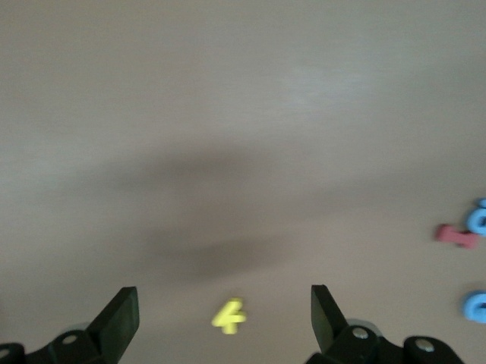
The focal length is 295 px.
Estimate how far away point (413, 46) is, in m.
0.246
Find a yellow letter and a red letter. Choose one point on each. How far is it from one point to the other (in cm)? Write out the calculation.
Yellow letter: pixel (229, 316), depth ≈ 29.0 cm
Red letter: pixel (456, 236), depth ≈ 27.1 cm
Gap in the image plane ≈ 22.8 cm
Depth gap = 29.0 - 27.1 = 1.9 cm
Distance = √(gap in the image plane² + depth gap²) = √(22.8² + 1.9²) = 22.9 cm
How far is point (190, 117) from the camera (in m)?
0.262
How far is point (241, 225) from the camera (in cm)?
27.9
